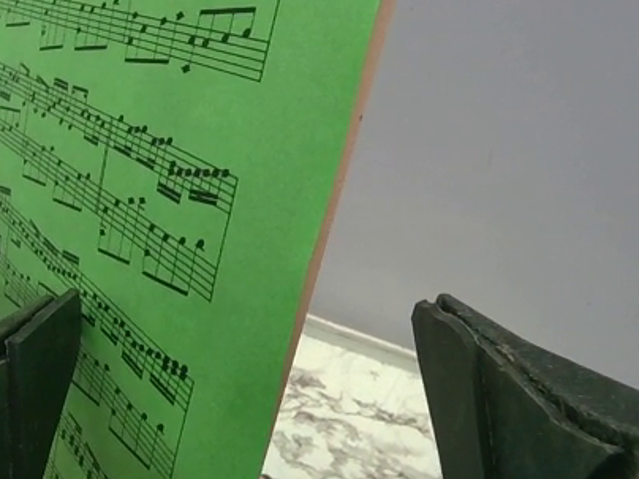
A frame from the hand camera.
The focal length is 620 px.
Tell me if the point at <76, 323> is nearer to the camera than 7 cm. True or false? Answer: false
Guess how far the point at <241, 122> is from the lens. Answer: Along the camera's viewing axis, the point at <241, 122> is 10.3 cm out.
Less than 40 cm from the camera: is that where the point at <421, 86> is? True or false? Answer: false
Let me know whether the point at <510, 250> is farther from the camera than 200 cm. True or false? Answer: false
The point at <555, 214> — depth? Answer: Relative to the camera, the point at <555, 214> sits at a depth of 62.3 cm.
